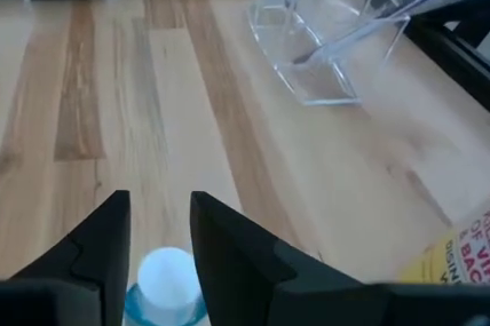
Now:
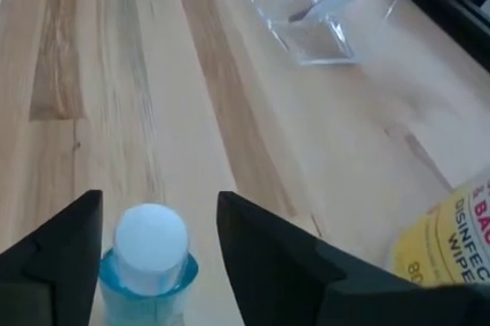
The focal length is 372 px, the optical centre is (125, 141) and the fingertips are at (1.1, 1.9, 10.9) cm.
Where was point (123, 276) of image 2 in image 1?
[145, 310]
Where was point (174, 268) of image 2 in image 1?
[189, 305]
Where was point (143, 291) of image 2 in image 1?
[163, 323]
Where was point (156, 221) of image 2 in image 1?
[173, 263]
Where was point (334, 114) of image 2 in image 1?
[338, 153]
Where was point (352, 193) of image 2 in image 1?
[355, 230]
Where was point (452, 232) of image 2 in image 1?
[443, 271]
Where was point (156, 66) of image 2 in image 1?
[170, 107]
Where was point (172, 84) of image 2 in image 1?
[185, 124]
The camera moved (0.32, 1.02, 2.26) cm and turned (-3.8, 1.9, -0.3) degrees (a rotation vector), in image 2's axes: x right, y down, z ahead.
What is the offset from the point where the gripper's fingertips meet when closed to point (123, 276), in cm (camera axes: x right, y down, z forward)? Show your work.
Same point in image 1: (145, 310)
Lens distortion: small
Without the rotation = (145, 310) rotated by (3.8, -1.9, 0.3) degrees = (131, 281)
Disparity in x = 131 − 123 = 8 px, too small to triangulate
Estimated depth ≈ 11.6 cm
Right of the camera = (x − centre x) × depth ÷ focal length = (123 − 125) × 11.6 ÷ 372 = -0.1 cm
Down from the camera = (y − centre y) × depth ÷ focal length = (276 − 141) × 11.6 ÷ 372 = 4.2 cm
From the fingertips = (right, down, depth) − fingertips = (-0.1, 4.2, 11.6) − (1.1, 1.9, 10.9) = (-1.2, 2.3, 0.7) cm
If I closed now, would that point be between the fingertips? no
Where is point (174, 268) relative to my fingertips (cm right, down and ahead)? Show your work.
Same point in image 1: (189, 305)
Lens distortion: small
Without the rotation = (189, 305) rotated by (3.8, -1.9, 0.3) degrees = (174, 276)
Disparity in y = 276 − 268 = 8 px, too small to triangulate
Estimated depth ≈ 10.9 cm
Right of the camera = (x − centre x) × depth ÷ focal length = (174 − 125) × 10.9 ÷ 372 = 1.4 cm
Down from the camera = (y − centre y) × depth ÷ focal length = (268 − 141) × 10.9 ÷ 372 = 3.7 cm
From the fingertips = (right, down, depth) − fingertips = (1.4, 3.7, 10.9) − (1.1, 1.9, 10.9) = (0.3, 1.8, 0.0) cm
If I closed now, would that point be between the fingertips? maybe
